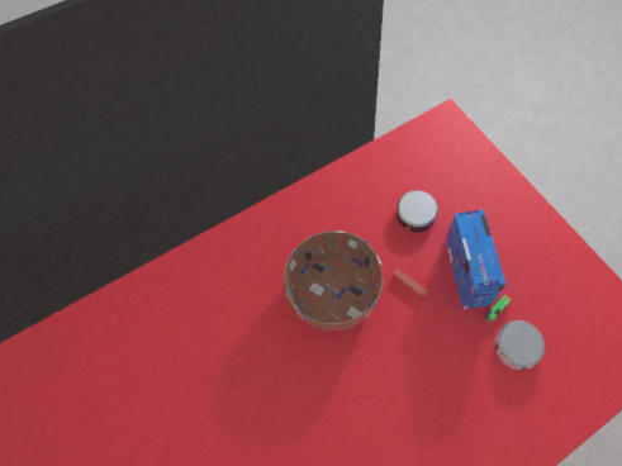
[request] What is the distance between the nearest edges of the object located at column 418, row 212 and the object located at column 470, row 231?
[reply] Approx. 3.8 cm.
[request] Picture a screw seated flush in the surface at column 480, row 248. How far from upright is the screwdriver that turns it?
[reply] Approx. 0°.
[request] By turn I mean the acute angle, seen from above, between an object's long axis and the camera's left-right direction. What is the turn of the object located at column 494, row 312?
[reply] Approx. 43°.
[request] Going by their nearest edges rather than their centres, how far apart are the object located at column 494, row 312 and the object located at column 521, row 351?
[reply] Approx. 2.2 cm.
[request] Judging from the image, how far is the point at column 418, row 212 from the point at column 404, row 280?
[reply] Approx. 14.6 cm.
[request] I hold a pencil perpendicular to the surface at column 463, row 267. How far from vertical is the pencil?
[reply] Approx. 89°.
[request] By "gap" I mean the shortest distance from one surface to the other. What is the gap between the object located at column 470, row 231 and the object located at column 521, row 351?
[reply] Approx. 4.8 cm.
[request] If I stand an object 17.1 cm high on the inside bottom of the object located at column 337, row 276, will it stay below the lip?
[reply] No.
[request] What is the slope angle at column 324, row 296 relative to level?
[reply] Approx. 0°.
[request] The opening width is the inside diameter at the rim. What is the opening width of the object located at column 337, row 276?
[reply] Approx. 17.5 cm.
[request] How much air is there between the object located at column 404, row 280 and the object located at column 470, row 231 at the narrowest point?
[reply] Approx. 6.2 cm.
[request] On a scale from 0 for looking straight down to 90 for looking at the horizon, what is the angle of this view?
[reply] Approx. 26°.
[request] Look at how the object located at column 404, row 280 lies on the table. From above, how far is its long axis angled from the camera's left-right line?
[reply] Approx. 42°.
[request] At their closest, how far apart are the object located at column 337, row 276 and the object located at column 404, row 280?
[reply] Approx. 3.8 cm.
